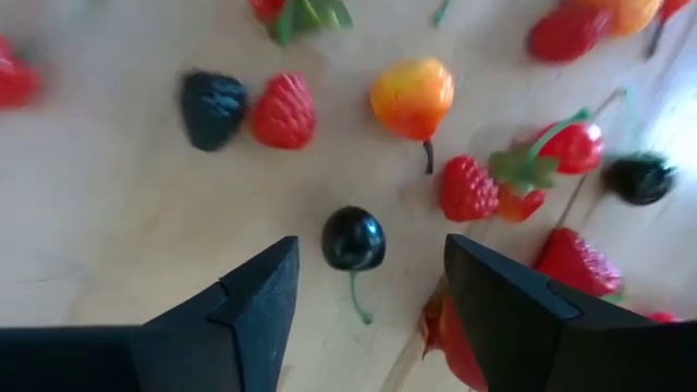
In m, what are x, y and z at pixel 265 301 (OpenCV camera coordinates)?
(-0.017, 0.022, 0.074)

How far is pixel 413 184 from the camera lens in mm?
153

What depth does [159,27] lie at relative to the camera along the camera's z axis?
12.4 cm

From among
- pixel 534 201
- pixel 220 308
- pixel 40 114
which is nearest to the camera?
pixel 220 308

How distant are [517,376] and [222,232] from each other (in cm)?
11.0

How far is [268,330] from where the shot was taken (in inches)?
2.99

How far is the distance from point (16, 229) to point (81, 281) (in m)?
0.028

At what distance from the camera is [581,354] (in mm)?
54

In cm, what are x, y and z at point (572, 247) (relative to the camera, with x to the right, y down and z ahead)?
(10.2, 2.4, 16.0)

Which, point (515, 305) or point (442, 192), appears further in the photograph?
point (442, 192)

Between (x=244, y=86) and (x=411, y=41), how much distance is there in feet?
0.227

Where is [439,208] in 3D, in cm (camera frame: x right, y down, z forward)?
(4.1, 0.6, 15.7)

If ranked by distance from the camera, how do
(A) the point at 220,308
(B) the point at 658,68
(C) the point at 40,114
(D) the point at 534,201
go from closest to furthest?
(A) the point at 220,308 < (C) the point at 40,114 < (D) the point at 534,201 < (B) the point at 658,68

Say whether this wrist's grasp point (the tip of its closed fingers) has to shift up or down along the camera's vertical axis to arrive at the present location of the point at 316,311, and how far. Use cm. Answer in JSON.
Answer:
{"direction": "down", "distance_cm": 3.2}

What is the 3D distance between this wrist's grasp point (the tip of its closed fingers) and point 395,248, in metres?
0.048

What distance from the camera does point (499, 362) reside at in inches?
3.02

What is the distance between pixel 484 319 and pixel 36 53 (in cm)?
16.0

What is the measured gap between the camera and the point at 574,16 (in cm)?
14.1

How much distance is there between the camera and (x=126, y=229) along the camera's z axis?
13.2cm

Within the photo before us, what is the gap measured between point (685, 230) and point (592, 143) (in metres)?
0.100

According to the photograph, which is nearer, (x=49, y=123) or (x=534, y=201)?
(x=49, y=123)

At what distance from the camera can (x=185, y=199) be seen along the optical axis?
13.5 centimetres

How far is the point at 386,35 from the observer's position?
141mm

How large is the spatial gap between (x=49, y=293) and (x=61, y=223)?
0.027 m

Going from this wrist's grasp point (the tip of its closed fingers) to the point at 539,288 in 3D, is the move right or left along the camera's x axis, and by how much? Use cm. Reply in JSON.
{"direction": "right", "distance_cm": 2.8}

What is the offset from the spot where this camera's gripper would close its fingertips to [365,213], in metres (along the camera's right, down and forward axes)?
(-0.003, -0.011, 0.027)

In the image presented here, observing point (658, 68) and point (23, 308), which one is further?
point (658, 68)
